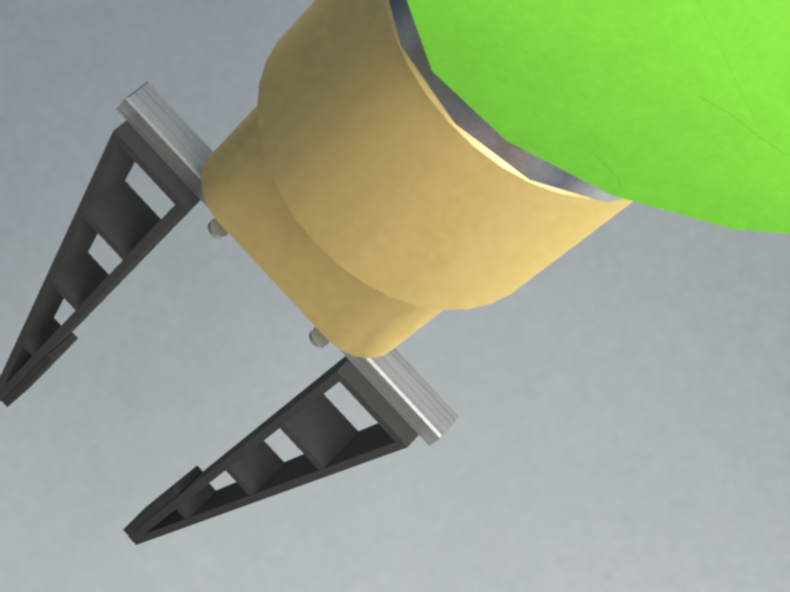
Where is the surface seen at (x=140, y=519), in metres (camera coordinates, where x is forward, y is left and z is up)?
(0.557, 0.070, -0.062)

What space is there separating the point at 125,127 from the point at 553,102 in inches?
6.15

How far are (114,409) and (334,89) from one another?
1.126ft

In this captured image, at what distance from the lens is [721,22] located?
30.1 cm

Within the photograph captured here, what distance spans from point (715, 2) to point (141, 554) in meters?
0.435

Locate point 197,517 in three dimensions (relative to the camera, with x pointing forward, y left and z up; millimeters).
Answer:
(539, 53, -59)

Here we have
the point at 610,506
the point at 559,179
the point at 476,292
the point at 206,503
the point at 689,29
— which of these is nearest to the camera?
the point at 689,29

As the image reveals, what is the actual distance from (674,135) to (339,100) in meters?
0.076

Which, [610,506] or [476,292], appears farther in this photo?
[610,506]

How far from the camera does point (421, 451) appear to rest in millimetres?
704

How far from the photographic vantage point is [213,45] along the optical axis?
2.511 ft

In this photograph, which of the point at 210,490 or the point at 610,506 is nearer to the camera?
the point at 210,490

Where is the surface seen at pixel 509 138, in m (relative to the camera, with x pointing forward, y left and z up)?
(0.357, -0.020, 0.028)

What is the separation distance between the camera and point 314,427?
1.634 feet

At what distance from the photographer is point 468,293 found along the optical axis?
0.411 meters

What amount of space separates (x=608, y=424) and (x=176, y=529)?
0.684ft

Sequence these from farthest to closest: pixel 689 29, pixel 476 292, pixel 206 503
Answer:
pixel 206 503
pixel 476 292
pixel 689 29

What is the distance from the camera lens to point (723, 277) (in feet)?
2.390

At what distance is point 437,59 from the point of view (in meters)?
0.338

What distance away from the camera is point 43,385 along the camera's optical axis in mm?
713

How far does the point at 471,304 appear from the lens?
0.418 meters

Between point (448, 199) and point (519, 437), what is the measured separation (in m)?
0.332

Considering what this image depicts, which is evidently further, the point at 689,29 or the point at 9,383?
the point at 9,383
